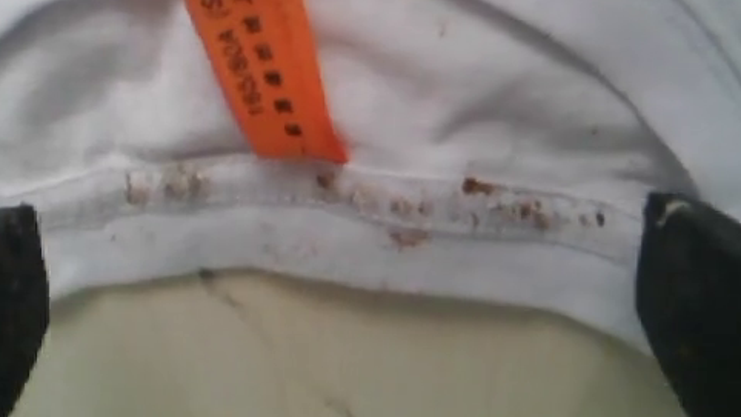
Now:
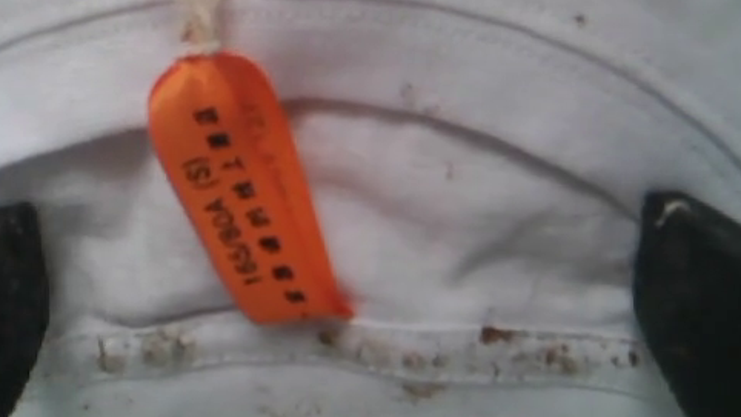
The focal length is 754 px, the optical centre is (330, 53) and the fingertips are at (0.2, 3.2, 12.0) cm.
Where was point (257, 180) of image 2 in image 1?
[264, 17]
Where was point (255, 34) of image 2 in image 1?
out of view
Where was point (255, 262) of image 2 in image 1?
[260, 93]
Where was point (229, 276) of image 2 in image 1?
[238, 108]
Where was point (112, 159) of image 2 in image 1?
[144, 3]
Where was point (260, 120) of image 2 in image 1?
out of view
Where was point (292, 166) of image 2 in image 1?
[300, 18]
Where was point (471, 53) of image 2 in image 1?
out of view
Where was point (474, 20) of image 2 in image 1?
out of view
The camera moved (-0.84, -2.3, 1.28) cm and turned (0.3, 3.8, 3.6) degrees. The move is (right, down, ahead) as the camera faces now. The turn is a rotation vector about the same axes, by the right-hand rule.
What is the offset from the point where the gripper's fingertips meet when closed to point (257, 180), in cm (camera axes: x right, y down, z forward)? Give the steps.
In image 1: (264, 17)
Lens distortion: small
With the camera's turn undone = (264, 17) rotated by (-0.3, -3.8, -3.6) degrees = (211, 27)
Parallax in y = 27 - 180 = -153 px
Pixels from centre = 27 - 53 = -26 px
Depth = (focal length × move down - pixels from centre × move ahead) / parallax = (754 × (-2.3) - (-26) × 1.28) / (-153) = (-1734.2 - (-33.28)) / (-153) = -1700.92 / (-153) = 11.1 cm
Right of the camera = (x - centre x) × depth / focal length = (257 - 330) × 11.1 / 754 = -1.1 cm
Down from the camera = (y - centre y) × depth / focal length = (180 - 53) × 11.1 / 754 = 1.9 cm
From the fingertips = (right, down, depth) - fingertips = (-1.1, 1.9, 11.1) - (0.2, 3.2, 12.0) = (-1.3, -1.3, -0.9) cm
Between the fingers? maybe
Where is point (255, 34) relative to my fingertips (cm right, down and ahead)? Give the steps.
In image 1: out of view, so can't triangulate
Depth by eye ≈ 11.5 cm
Right of the camera = (x - centre x) × depth / focal length = (255 - 330) × 11.5 / 754 = -1.1 cm
Down from the camera = (y - centre y) × depth / focal length = (34 - 53) × 11.5 / 754 = -0.3 cm
From the fingertips = (right, down, depth) - fingertips = (-1.1, -0.3, 11.5) - (0.2, 3.2, 12.0) = (-1.3, -3.5, -0.5) cm
Between the fingers? no
